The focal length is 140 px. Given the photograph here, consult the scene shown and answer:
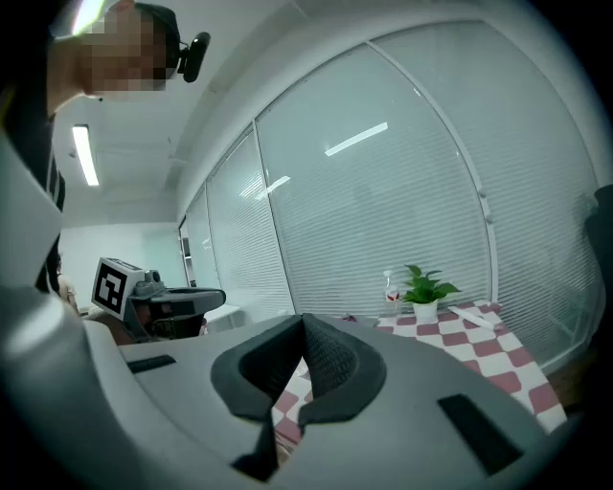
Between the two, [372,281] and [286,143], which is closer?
[372,281]

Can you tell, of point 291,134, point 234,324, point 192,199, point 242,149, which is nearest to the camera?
point 291,134

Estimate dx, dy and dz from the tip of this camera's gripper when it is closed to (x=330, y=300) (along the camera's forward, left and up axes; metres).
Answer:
(0.696, -0.159, -0.283)

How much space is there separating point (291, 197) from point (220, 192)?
1043mm

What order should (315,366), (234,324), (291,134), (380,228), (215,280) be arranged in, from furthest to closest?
(215,280) → (234,324) → (291,134) → (380,228) → (315,366)

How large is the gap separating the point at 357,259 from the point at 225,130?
1.979m

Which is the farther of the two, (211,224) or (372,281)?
(211,224)

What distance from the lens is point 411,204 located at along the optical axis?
0.547 m

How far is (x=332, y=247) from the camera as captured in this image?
77.7 centimetres

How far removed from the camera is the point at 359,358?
0.051 metres

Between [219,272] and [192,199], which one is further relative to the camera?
[192,199]

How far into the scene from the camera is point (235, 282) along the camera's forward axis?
1.356m

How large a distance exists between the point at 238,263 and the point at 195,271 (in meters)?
1.542

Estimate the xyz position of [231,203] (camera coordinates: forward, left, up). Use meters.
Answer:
(1.311, 0.727, 0.389)

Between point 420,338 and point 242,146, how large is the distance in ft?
5.993

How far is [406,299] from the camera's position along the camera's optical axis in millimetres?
487

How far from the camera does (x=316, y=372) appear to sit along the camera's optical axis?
0.262 ft

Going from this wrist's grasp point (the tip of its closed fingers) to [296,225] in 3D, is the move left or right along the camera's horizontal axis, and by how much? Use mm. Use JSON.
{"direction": "left", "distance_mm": 47}

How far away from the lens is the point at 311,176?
0.816m

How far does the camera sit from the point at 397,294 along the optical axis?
52.5 cm

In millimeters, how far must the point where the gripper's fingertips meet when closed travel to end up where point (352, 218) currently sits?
672

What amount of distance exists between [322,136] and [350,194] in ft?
1.375

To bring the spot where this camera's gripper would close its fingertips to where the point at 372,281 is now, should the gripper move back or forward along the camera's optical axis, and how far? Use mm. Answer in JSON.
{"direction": "forward", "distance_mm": 563}

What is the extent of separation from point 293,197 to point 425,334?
0.955 metres

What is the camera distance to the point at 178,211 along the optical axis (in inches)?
99.78

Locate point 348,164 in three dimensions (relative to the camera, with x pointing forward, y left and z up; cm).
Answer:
(69.1, -22.8, 41.6)

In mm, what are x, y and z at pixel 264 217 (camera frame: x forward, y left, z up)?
(1044, 299, 186)
